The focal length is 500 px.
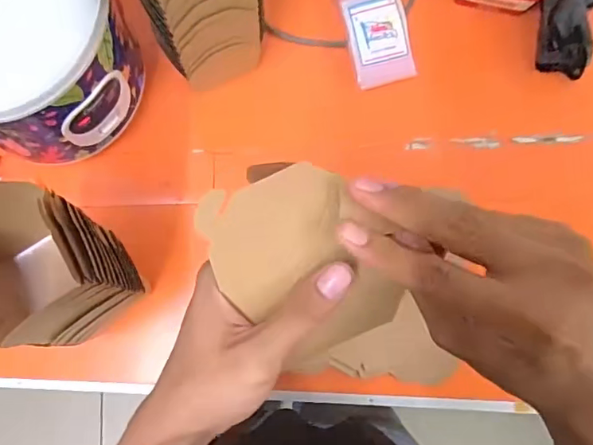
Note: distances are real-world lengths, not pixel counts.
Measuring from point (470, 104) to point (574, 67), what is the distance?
19.7 cm

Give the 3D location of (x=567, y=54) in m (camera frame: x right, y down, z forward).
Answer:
(0.323, -0.203, 0.709)

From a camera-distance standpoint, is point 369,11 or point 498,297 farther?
point 369,11

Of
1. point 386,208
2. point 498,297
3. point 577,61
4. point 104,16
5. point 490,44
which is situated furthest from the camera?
point 490,44

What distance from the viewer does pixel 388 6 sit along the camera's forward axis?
27.95 inches

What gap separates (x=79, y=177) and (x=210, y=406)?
22.29 inches

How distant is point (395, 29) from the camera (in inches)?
27.79

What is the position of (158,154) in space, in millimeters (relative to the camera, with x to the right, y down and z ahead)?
(-223, -105, 770)

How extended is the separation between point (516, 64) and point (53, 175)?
718 millimetres

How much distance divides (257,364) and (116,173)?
1.917 feet

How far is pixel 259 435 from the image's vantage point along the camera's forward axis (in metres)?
0.496

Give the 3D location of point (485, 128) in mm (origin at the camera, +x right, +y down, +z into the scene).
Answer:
(293, -147, 893)

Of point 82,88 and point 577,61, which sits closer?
point 82,88

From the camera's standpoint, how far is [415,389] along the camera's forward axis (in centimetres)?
64.5

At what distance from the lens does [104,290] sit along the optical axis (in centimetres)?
46.8

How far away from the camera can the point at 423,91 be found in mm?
903

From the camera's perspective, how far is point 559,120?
845 millimetres

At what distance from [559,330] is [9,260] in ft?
1.529

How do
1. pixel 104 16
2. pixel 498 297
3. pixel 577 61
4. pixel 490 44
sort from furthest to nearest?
pixel 490 44, pixel 577 61, pixel 104 16, pixel 498 297

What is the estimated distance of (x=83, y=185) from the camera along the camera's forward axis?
0.727 meters

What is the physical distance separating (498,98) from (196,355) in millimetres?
761

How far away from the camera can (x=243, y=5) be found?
0.544m

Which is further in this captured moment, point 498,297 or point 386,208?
point 386,208
